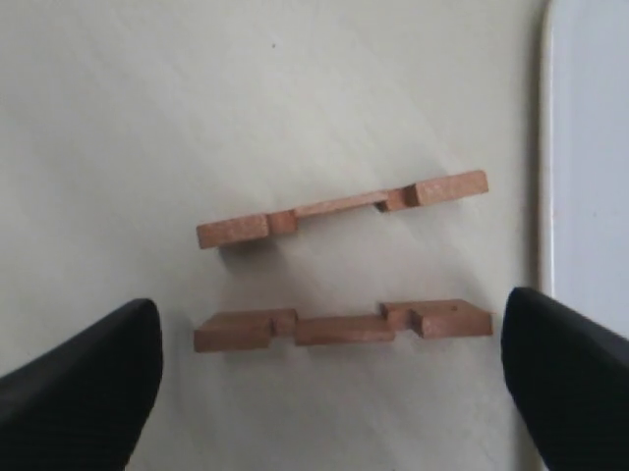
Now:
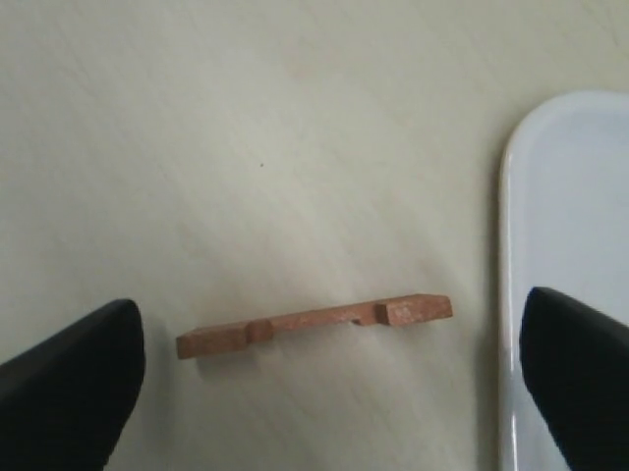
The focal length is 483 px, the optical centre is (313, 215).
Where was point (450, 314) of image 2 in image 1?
[486, 189]
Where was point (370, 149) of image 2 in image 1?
[392, 21]
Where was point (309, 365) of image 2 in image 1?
[336, 255]
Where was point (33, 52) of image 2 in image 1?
out of view
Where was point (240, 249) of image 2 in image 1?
[257, 140]
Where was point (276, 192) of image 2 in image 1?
[291, 76]
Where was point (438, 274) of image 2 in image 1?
[471, 155]
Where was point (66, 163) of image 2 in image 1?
[66, 56]
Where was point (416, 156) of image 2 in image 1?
[445, 26]
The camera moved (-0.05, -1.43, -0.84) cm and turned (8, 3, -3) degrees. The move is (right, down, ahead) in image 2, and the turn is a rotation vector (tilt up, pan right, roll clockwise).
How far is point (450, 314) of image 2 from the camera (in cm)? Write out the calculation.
Match in image 1: (486, 189)
Lens distortion: small
Corrected for the turn = (486, 189) rotated by (-8, -3, 3) degrees = (458, 265)
Parallax in y = 265 - 314 = -49 px
Pixels from centre = 265 - 215 = 50 px
Depth = (focal length · move down - pixels from centre · move ahead) / parallax = (483 · (-1.43) - 50 · (-0.84)) / (-49) = (-690.69 - (-42)) / (-49) = -648.69 / (-49) = 13.2 cm
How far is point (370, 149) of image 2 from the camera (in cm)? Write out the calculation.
Match in image 1: (392, 21)
Lens distortion: small
Corrected for the turn = (392, 21) rotated by (-8, -3, 3) degrees = (371, 100)
Parallax in y = 100 - 149 = -49 px
Pixels from centre = 100 - 215 = -115 px
Depth = (focal length · move down - pixels from centre · move ahead) / parallax = (483 · (-1.43) - (-115) · (-0.84)) / (-49) = (-690.69 - 96.6) / (-49) = -787.29 / (-49) = 16.1 cm
